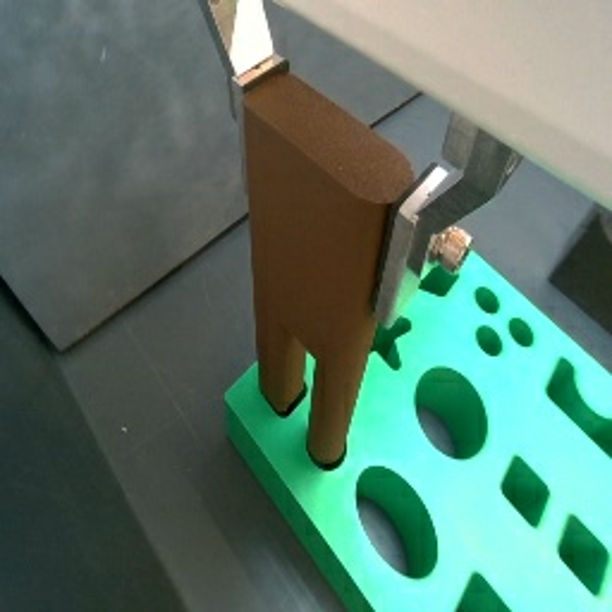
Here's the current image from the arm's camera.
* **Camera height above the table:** 0.279m
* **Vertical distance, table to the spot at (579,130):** 0.250m
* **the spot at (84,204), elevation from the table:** 0.066m
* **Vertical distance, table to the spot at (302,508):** 0.050m
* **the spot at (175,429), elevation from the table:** 0.000m
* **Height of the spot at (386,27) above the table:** 0.247m
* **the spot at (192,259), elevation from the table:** 0.000m
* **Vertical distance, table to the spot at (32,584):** 0.132m
